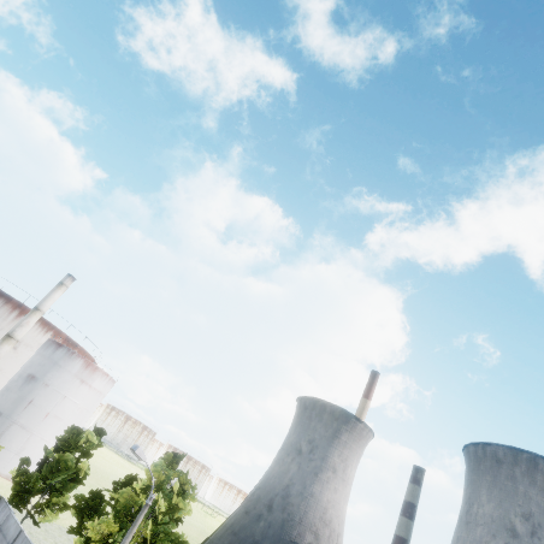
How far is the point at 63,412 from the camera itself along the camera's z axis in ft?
192

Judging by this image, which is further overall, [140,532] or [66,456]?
[66,456]

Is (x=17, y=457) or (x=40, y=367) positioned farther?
(x=40, y=367)

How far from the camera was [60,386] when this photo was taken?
58757 mm

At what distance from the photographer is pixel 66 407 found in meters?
58.9

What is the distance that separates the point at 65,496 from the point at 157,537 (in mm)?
11338

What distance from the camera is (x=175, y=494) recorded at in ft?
75.2

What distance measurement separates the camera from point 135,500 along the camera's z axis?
75.4 feet

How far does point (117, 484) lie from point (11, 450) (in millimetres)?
35634

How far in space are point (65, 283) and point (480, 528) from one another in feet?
281

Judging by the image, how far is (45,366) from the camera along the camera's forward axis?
195 ft

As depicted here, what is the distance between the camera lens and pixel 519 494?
7263cm

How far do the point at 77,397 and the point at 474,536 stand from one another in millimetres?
75167

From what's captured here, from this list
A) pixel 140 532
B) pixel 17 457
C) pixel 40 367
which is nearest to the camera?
pixel 140 532

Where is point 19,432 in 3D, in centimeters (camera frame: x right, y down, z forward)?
(-3447, 2195, 5522)

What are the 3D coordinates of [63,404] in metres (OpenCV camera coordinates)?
(-30.47, 19.39, 58.56)

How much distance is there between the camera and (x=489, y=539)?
232 feet

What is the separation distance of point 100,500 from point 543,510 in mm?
79832

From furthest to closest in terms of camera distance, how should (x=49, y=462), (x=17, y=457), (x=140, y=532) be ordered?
(x=17, y=457), (x=49, y=462), (x=140, y=532)

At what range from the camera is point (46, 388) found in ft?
191

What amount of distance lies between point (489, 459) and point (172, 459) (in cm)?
8008

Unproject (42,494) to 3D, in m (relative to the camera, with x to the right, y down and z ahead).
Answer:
(-17.26, 16.74, 30.54)
